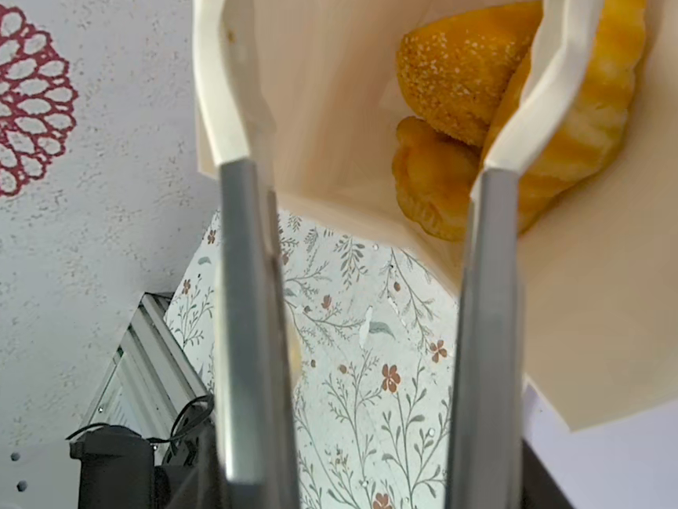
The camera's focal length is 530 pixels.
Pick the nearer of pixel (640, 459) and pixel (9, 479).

Pixel (640, 459).

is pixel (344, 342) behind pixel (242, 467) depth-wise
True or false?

True.

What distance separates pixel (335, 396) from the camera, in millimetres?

447 millimetres.

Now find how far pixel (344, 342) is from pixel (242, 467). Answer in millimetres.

381 millimetres.

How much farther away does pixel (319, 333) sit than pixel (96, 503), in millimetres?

90 millimetres.

